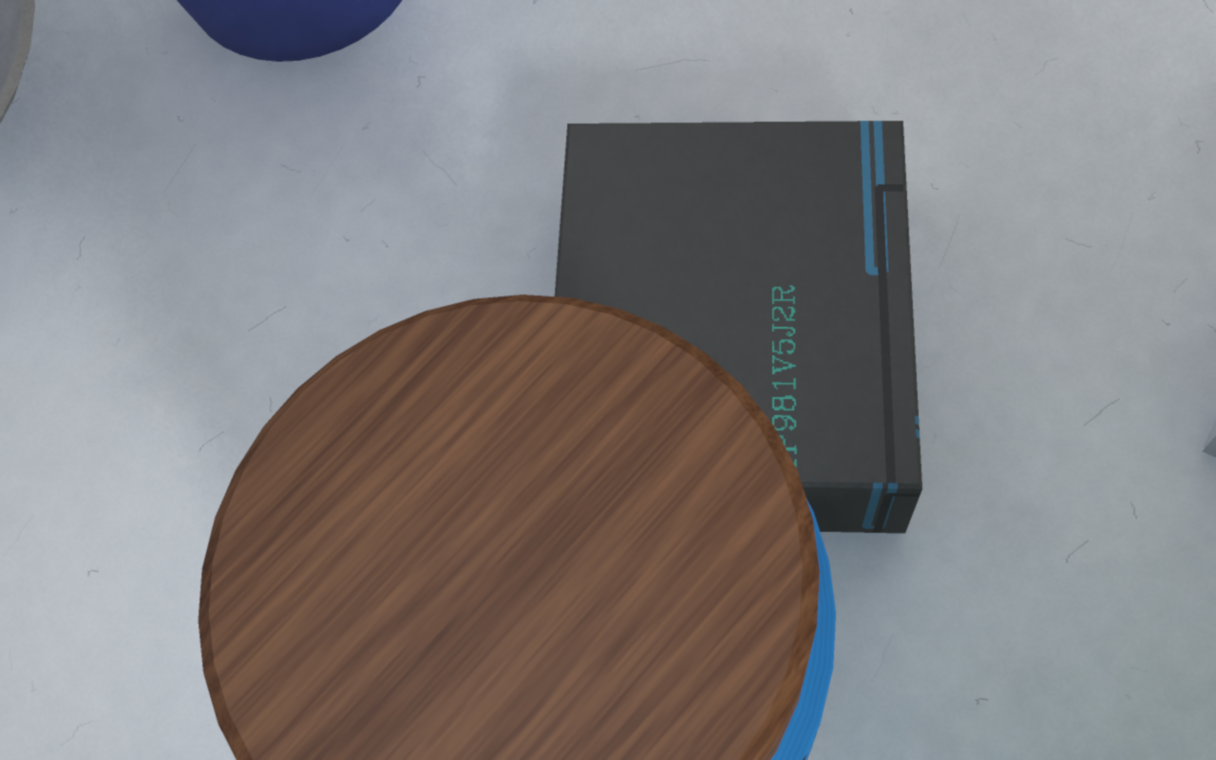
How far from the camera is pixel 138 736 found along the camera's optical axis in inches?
10.50

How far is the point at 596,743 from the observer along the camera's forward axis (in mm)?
139

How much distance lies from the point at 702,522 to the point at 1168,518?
0.158 metres

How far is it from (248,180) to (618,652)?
0.704ft

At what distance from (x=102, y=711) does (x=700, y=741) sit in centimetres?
17.6

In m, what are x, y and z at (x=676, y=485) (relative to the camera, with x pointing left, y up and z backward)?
(-0.008, -0.012, -0.151)

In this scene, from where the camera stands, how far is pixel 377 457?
0.509ft

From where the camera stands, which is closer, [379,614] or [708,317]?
[379,614]

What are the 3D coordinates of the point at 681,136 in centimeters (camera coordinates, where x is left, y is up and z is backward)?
(-1.6, 5.2, -28.2)

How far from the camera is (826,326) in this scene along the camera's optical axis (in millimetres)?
260

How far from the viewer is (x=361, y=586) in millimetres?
149

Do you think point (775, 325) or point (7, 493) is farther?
point (7, 493)

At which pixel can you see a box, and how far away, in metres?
(769, 282), 0.266 metres

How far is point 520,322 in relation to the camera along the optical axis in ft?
0.529

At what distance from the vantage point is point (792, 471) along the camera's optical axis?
0.497 feet

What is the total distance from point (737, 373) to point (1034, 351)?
73mm

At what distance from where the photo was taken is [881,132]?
27.8cm

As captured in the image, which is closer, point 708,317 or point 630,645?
point 630,645
